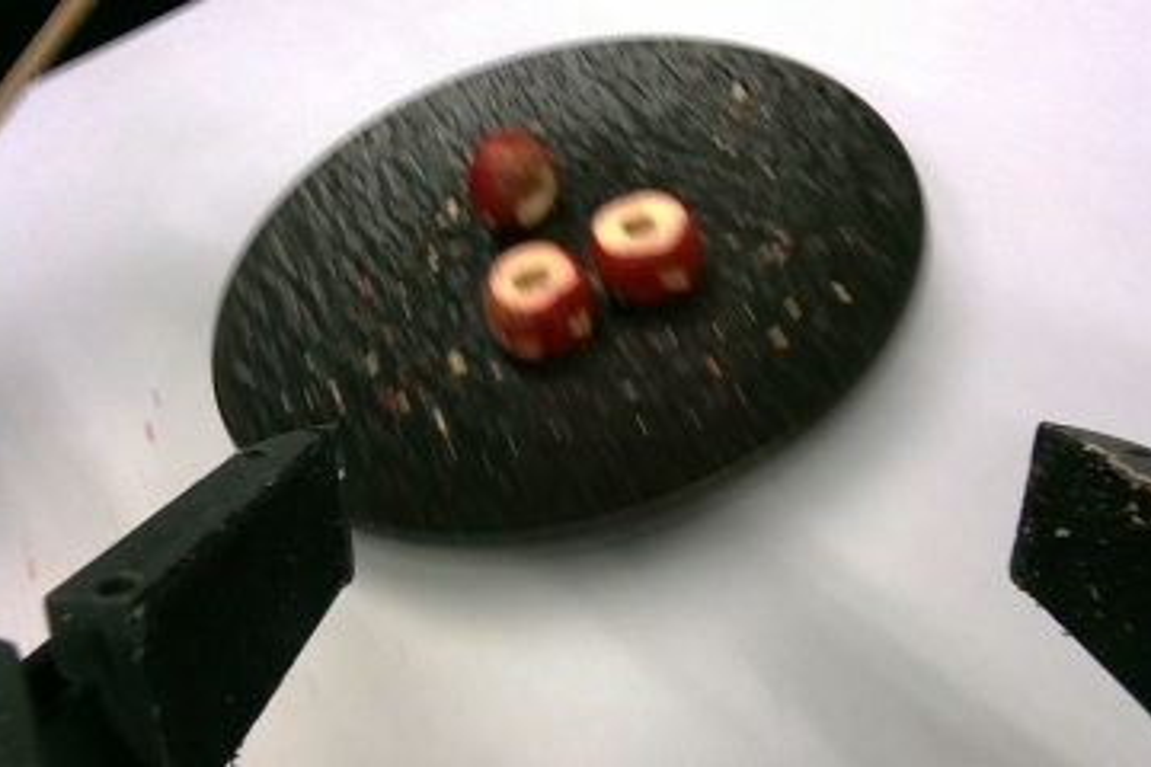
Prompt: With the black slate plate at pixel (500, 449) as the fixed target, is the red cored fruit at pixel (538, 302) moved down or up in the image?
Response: down

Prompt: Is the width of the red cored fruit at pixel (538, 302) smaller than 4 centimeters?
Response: yes

